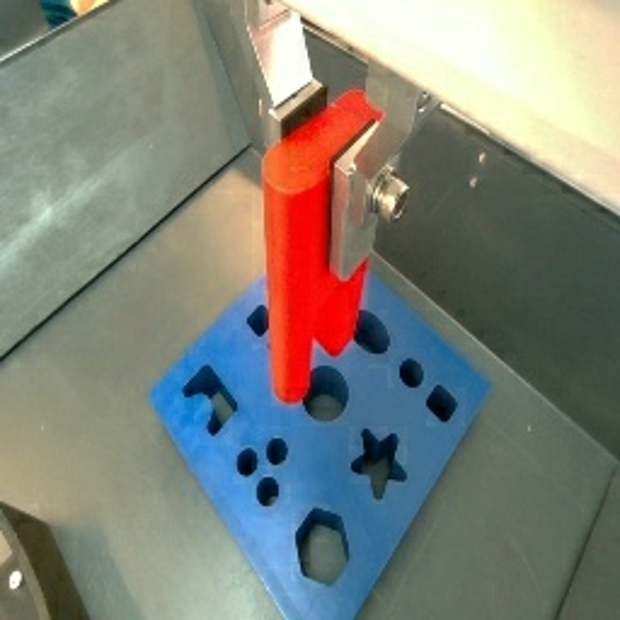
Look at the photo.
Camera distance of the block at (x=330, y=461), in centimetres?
32.2 centimetres
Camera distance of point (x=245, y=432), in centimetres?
33.6 centimetres
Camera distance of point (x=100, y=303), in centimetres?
46.4 centimetres
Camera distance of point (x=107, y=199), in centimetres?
47.3 centimetres
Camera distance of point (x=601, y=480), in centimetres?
35.4 centimetres
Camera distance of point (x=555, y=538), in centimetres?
33.4 centimetres
